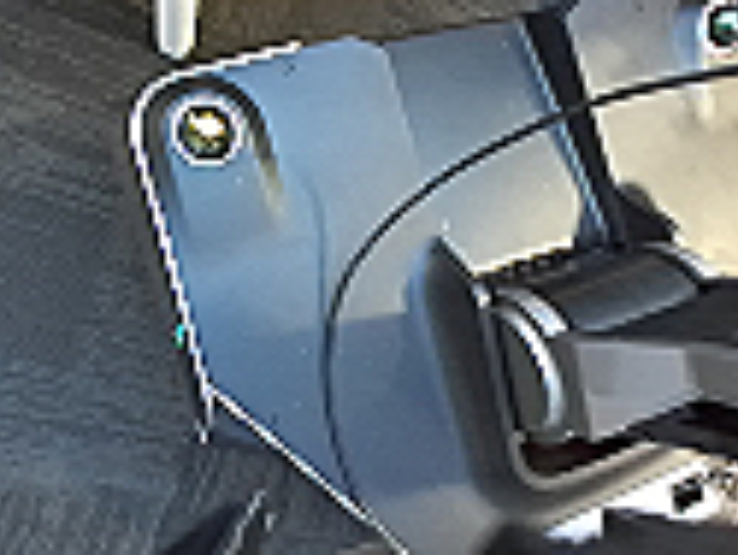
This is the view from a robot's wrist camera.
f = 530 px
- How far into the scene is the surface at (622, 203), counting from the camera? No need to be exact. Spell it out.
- Fifty-four centimetres
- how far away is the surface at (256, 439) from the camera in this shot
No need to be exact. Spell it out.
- Forty-two centimetres
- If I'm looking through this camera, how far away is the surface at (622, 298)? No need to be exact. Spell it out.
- Forty-three centimetres
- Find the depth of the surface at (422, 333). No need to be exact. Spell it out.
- Forty-six centimetres
